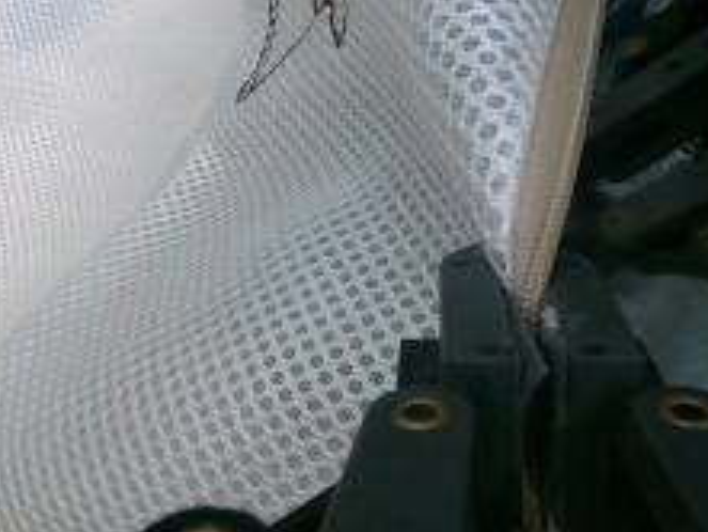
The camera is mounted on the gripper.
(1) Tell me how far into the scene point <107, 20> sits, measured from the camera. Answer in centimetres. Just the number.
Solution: 37.1
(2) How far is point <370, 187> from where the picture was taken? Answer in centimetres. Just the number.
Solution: 19.0
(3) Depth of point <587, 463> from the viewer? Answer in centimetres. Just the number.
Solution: 7.9
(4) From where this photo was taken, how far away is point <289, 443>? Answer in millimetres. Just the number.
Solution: 169
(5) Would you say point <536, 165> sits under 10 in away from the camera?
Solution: Yep.
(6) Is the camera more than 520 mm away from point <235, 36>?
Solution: Nope.
